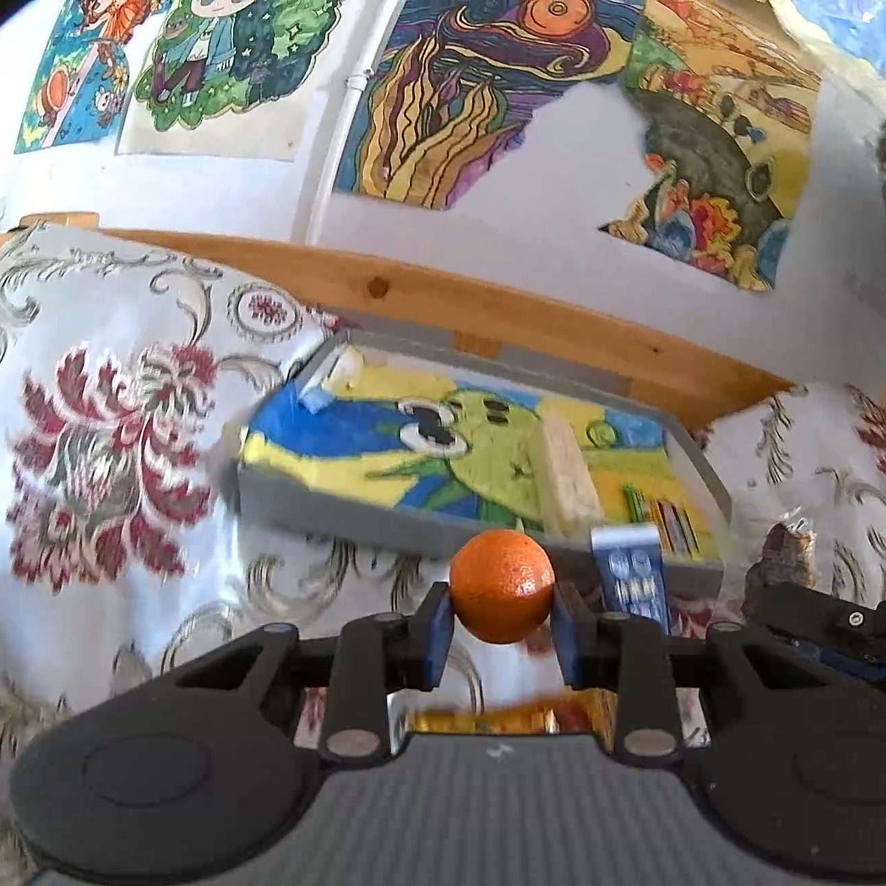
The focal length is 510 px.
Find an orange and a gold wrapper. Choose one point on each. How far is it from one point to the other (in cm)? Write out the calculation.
Orange: pixel (499, 576), depth ≈ 13.6 cm
Gold wrapper: pixel (591, 709), depth ≈ 22.0 cm
Offset across the image ≈ 9.5 cm
Depth offset = 22.0 − 13.6 = 8.4 cm
Straight-line distance = √(offset across the image² + depth offset²) = √(9.5² + 8.4²) = 12.7 cm
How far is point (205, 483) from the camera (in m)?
0.27
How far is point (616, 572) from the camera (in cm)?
28.0
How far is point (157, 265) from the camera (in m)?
0.30
